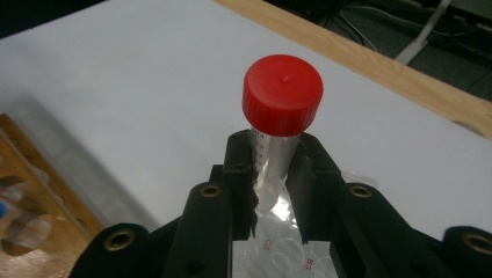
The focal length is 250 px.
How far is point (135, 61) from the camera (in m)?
0.34
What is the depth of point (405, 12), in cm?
167.4
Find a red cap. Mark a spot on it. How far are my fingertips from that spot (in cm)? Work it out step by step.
Where the fingertips would meet: pixel (265, 153), depth ≈ 11.2 cm
Red cap: pixel (282, 94), depth ≈ 5.1 cm
Forward = object depth - fingertip depth = 5.1 - 11.2 = -6.1 cm
Right of the fingertips ≈ -0.1 cm
Down from the fingertips ≈ -1.5 cm
Total distance = sqrt(forward^2 + right^2 + down^2) = sqrt((-6.1)^2 + (-0.1)^2 + (-1.5)^2) = 6.3 cm
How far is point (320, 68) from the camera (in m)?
0.34
